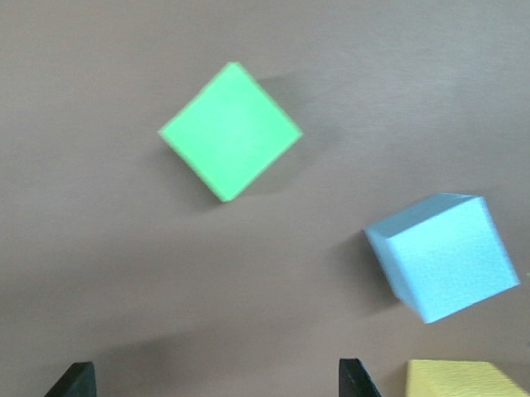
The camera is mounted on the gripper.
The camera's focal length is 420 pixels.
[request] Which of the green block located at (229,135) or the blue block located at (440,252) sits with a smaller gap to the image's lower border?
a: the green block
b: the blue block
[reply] b
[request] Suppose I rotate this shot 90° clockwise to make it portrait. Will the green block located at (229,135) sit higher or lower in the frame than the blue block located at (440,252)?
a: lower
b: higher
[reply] b
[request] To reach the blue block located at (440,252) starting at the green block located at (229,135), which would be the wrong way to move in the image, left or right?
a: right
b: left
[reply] b
